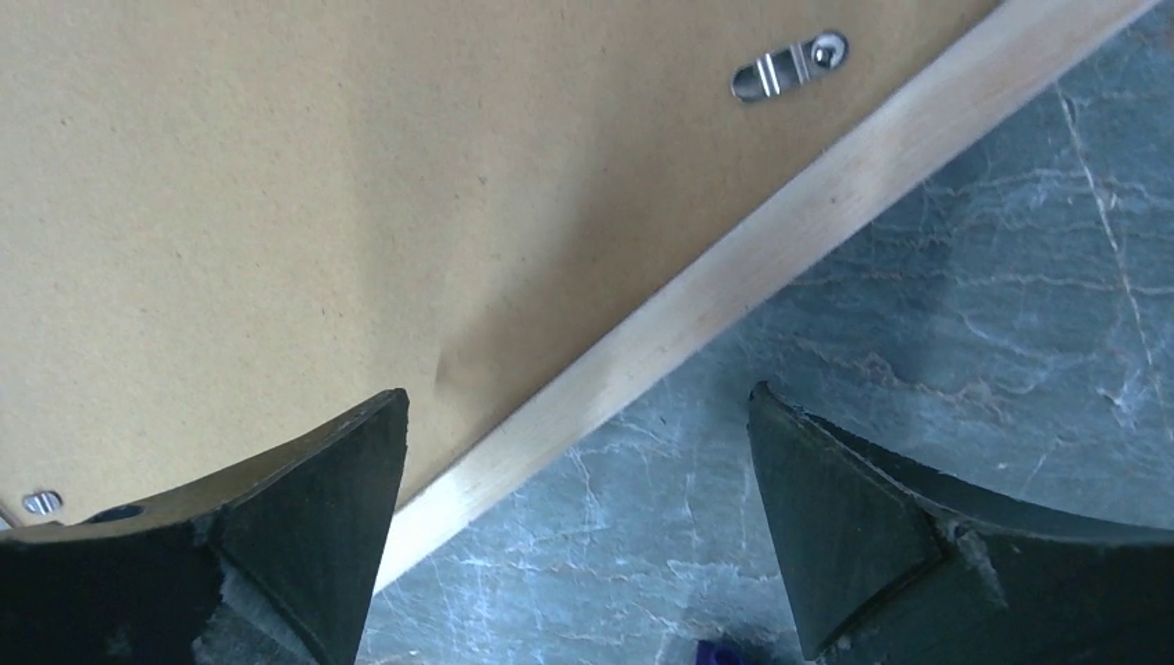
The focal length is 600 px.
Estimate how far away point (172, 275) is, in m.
0.179
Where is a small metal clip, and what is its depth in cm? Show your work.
Pixel: (805, 61)
Edges: (731, 90), (846, 43)
Size in pixels = √((846 − 731)² + (90 − 43)²) = 124 px
Actual size ≈ 2.4 cm
Depth = focal length × actual size ÷ size in pixels = 600 × 2.4 ÷ 124 = 11.6 cm
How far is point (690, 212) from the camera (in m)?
0.137
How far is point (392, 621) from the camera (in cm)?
21.2
